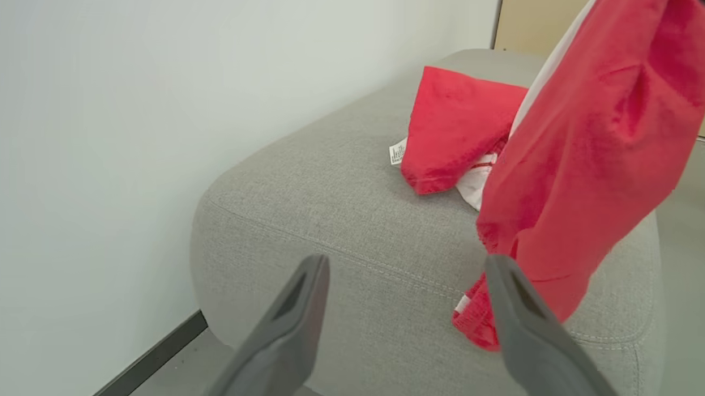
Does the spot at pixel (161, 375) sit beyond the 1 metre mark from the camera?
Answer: No
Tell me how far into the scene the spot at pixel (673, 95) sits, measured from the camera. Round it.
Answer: Around 0.15 metres
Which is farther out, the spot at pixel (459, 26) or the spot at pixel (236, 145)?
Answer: The spot at pixel (459, 26)
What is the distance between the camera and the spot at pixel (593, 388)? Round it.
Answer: Around 0.06 metres
